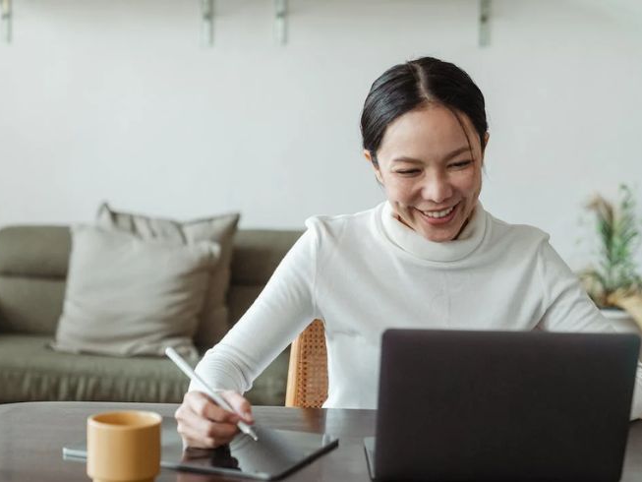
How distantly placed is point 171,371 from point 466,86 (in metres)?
1.59

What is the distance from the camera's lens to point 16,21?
11.5ft

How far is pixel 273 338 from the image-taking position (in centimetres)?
150

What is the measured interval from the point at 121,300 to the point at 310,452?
2.00 metres

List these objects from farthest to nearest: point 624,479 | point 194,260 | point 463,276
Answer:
point 194,260 → point 463,276 → point 624,479

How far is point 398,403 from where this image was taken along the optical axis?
97 centimetres

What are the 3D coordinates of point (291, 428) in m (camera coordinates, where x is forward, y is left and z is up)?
(1.28, 0.04, -0.25)

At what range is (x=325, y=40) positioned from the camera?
343 cm

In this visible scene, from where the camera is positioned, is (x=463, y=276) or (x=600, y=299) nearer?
(x=463, y=276)

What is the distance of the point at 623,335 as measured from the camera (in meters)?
0.96

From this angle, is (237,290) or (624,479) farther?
(237,290)

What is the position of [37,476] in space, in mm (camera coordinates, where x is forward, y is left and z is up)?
(1068, 314, -261)

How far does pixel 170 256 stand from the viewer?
10.1 ft

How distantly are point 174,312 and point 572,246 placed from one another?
4.70 ft

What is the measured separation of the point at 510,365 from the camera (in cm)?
96

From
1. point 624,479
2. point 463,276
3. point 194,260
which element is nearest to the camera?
point 624,479

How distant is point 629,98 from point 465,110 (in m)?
2.09

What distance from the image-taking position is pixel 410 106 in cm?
146

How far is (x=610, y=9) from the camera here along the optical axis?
131 inches

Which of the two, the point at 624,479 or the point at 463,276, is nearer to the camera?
the point at 624,479

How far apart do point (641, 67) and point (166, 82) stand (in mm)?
1685

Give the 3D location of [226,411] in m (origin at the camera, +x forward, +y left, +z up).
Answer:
(1.18, 0.12, -0.21)

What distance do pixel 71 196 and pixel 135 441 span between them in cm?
274
